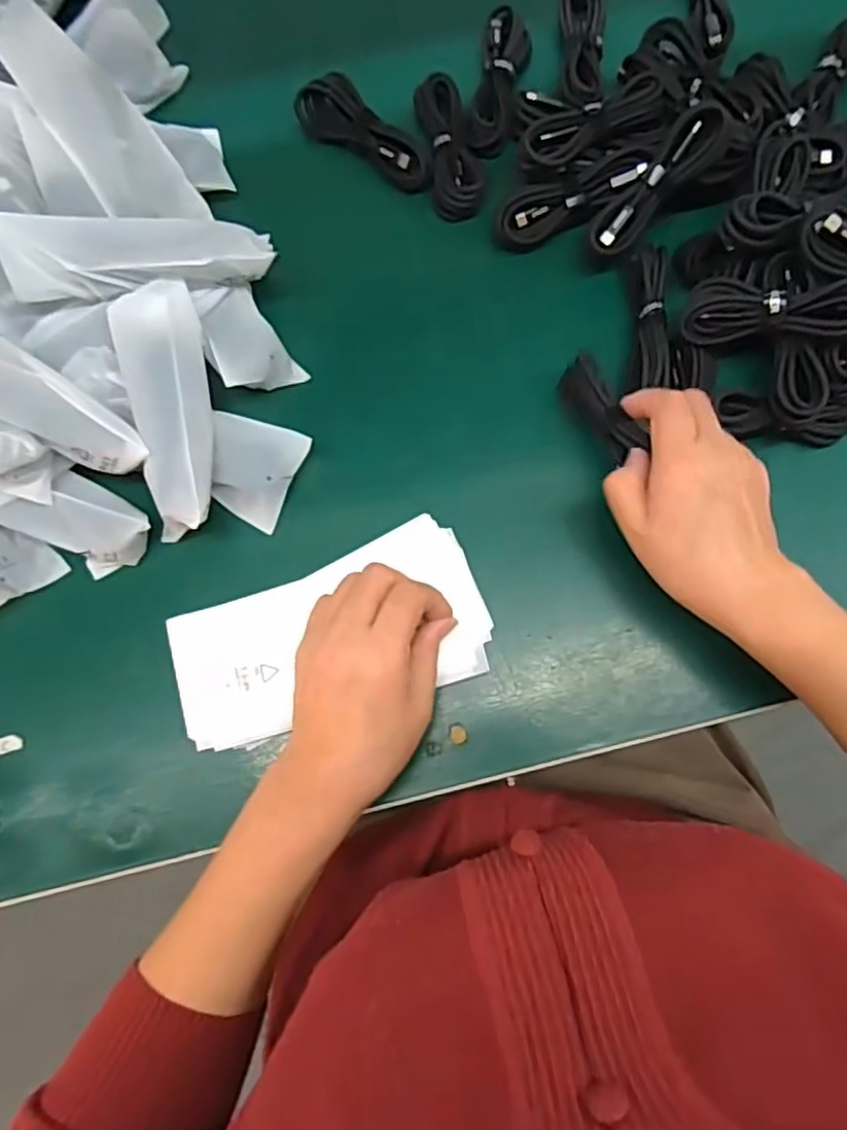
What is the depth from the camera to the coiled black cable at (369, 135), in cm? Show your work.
Edges: (305, 85), (420, 192)
Real size across the line of sight ≈ 11.2 cm
Size in pixels = √((420 - 305)² + (192 - 85)²) = 157 px
Focal length ≈ 650 px
Distance = focal length · real size / size in pixels = 650 · 11.2 / 157 = 46.4 cm
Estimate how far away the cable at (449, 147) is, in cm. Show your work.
Edges: (435, 72), (465, 220)
Real size across the line of sight ≈ 10.6 cm
Size in pixels = √((465 - 435)² + (220 - 72)²) = 151 px
Distance = focal length · real size / size in pixels = 650 · 10.6 / 151 = 45.6 cm
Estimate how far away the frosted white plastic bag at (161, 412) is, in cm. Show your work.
Edges: (144, 285), (202, 524)
Real size across the line of sight ≈ 14.6 cm
Size in pixels = √((202 - 144)² + (524 - 285)²) = 246 px
Distance = focal length · real size / size in pixels = 650 · 14.6 / 246 = 38.6 cm
